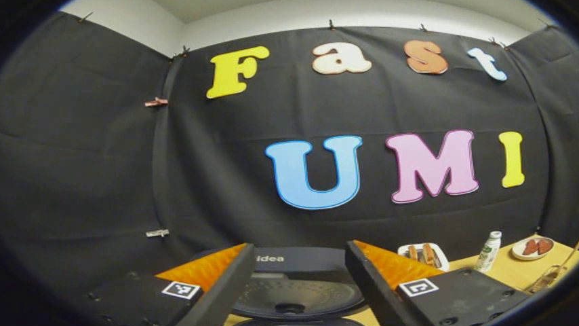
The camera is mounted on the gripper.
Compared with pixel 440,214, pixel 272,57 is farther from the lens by 24 centimeters.
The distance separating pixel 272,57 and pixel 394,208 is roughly 86 centimeters.
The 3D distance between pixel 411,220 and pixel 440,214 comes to 11 centimeters.
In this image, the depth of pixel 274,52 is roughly 85 centimeters.
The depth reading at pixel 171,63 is 95 centimeters.
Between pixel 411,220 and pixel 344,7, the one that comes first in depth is pixel 411,220.
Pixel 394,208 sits 66 centimeters from the camera.
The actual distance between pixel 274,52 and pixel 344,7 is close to 56 centimeters.
